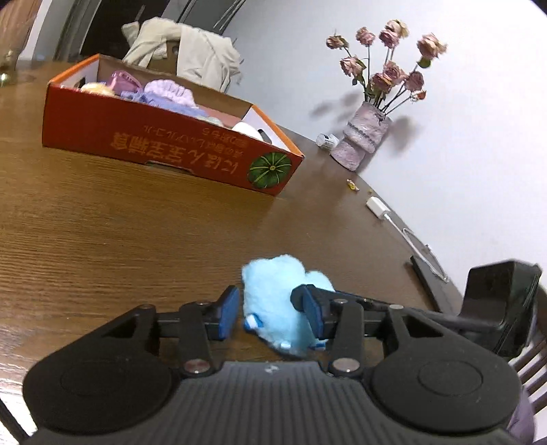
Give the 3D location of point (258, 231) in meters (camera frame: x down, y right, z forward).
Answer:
(0.003, -0.015, 0.278)

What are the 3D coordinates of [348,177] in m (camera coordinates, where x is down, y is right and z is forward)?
(-0.156, 0.230, 0.745)

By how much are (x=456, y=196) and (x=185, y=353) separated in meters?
0.804

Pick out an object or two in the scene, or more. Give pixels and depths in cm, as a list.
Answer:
- wooden table [120,222]: 18.1 cm
- small bottle [327,140]: 87.0 cm
- orange cardboard box [164,143]: 24.4 cm
- candy wrapper [352,185]: 65.6 cm

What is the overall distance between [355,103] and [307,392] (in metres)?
1.090

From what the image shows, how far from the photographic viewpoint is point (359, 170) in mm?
902

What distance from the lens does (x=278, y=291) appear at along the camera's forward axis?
17.7 centimetres

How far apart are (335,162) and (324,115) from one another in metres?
0.385

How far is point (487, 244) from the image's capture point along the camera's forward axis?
20.75 inches

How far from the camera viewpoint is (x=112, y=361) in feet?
0.175

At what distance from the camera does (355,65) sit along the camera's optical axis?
654 millimetres

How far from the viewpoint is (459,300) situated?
0.524m

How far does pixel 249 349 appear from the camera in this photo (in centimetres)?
16.4

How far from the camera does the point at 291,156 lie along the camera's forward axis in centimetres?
32.1

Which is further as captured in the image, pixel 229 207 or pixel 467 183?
pixel 467 183

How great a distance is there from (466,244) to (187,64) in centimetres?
125.7

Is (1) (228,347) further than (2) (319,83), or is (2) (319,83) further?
(2) (319,83)

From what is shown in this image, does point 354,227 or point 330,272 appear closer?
point 330,272
